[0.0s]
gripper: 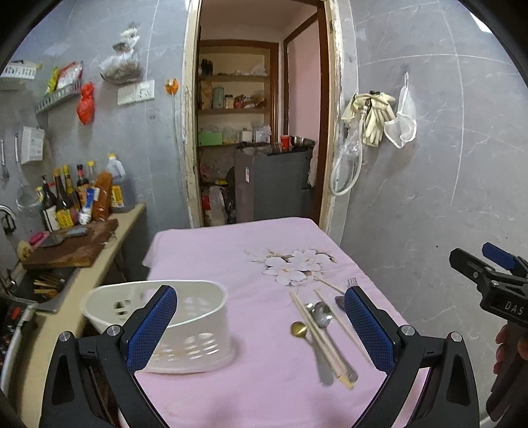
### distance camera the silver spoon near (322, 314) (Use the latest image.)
about 31.1 cm

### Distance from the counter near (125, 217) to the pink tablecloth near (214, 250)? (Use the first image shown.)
about 45.1 cm

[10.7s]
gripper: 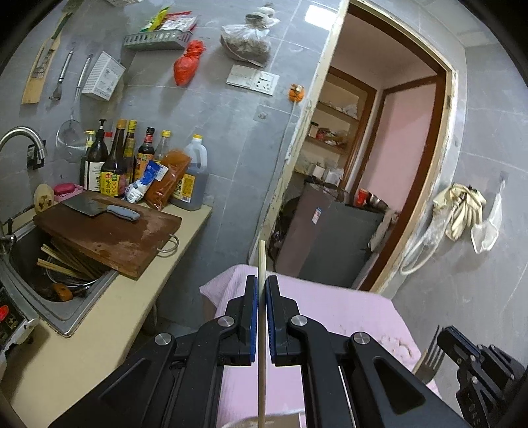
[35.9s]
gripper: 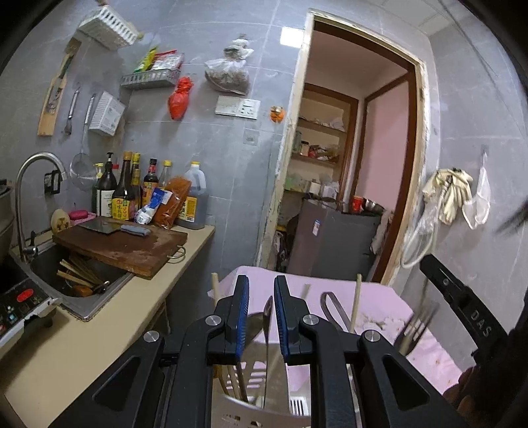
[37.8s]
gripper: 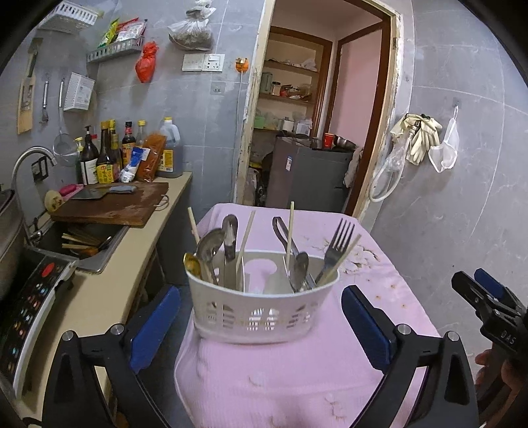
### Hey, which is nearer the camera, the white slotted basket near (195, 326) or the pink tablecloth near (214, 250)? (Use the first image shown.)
the white slotted basket

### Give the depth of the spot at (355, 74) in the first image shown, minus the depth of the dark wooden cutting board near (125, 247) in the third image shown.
31.9 cm

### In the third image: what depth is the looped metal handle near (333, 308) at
about 41.5 cm

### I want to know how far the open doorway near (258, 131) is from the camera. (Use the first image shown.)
about 189.2 cm

